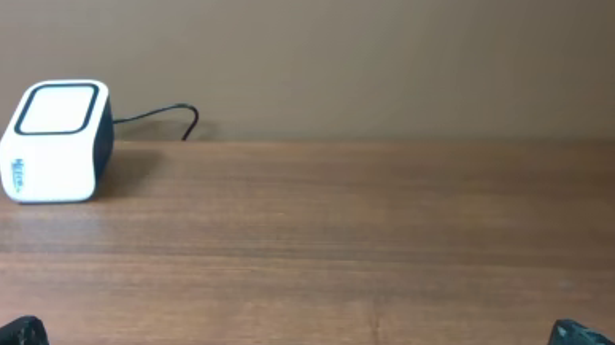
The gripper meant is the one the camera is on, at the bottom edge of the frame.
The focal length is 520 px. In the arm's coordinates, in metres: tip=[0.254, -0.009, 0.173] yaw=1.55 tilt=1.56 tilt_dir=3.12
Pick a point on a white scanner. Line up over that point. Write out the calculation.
White scanner: at (54, 142)
Going straight down, the gripper lands: below the picture
Gap right in the picture ≈ -0.229 m
Gap up in the picture ≈ 0.367 m
Picture right, in the arm's axes = (cos(yaw), sin(yaw)) = (cos(1.55), sin(1.55)) = (0.021, 1.000)
Picture up, in the arm's axes = (-sin(yaw), cos(yaw)) = (-1.000, 0.021)
Move = gap right × picture right + gap up × picture up = -0.229 × (0.021, 1.000) + 0.367 × (-1.000, 0.021) = (-0.372, -0.221) m
New position = tip + move = (0.254, -0.009) + (-0.372, -0.221) = (-0.118, -0.230) m
Length of the move = √((-0.372)² + (-0.221)²) = 0.433 m
Lined up to begin with (within 0.02 m)? 0.433 ≥ 0.02, so no
